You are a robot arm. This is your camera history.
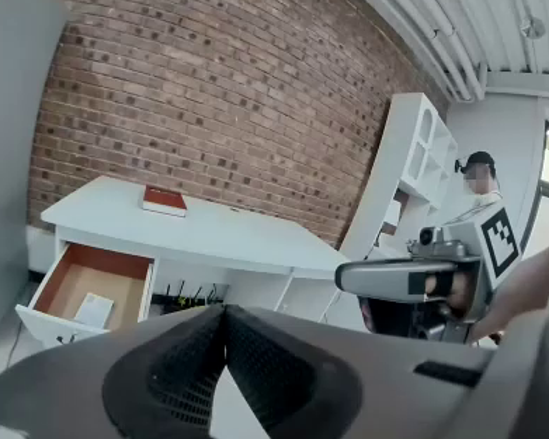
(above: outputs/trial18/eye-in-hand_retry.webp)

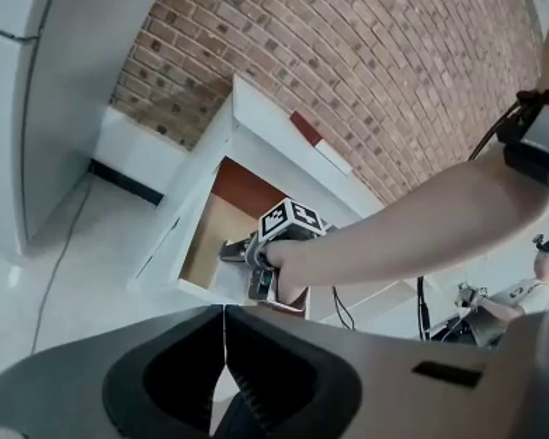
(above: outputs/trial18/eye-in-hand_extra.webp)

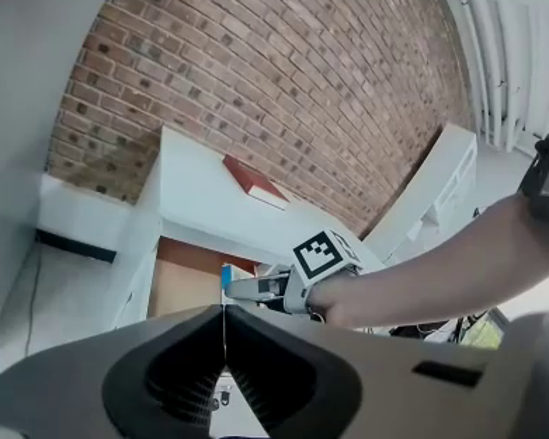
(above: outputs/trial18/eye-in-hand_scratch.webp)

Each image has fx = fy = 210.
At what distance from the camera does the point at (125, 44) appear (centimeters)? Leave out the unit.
47.5
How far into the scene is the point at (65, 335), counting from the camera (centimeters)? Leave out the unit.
49.9
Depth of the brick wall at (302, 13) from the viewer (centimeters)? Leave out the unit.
69.0
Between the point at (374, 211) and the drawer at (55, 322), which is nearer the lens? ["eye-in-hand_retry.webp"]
drawer at (55, 322)
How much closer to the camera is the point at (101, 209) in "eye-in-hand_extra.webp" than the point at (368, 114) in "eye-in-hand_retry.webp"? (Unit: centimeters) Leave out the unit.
82.5
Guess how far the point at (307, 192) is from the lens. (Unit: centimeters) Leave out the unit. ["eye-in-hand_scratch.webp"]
130.7
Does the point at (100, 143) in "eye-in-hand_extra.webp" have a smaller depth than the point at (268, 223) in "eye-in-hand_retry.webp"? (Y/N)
Y
